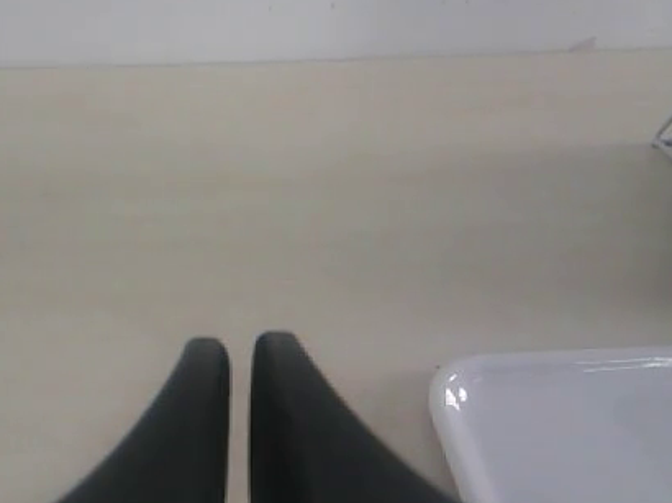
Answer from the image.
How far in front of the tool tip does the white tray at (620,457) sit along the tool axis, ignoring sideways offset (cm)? 18.2 centimetres
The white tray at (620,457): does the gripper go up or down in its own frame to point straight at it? Down
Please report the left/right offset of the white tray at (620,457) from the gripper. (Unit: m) Right 0.157 metres
